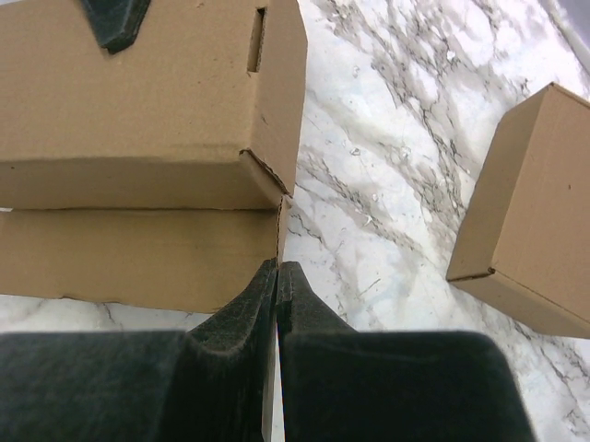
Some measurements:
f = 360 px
Pixel (88, 203) is how far from the camera (centimeters)? A rough figure will do.
=> 20 cm
how far pixel (249, 76) from pixel (348, 25)
[centimeters] A rough figure will do.
=> 25 cm
Along the viewing direction, how far away is pixel (249, 76) (centimeters)? A rough figure will do.
=> 14 cm
Estimate the distance from the camera to pixel (348, 25). [centimeters] A rough figure will do.
=> 34 cm
Can you tell how far pixel (151, 156) is from the camera (centimeters)? A rough figure will do.
=> 14 cm
As seen in the photo, which lies farther from the camera: pixel (564, 50) or pixel (522, 137)?
=> pixel (564, 50)
What's the z-distance of pixel (401, 89) from the camera (centimeters)? A rough figure will do.
=> 33 cm
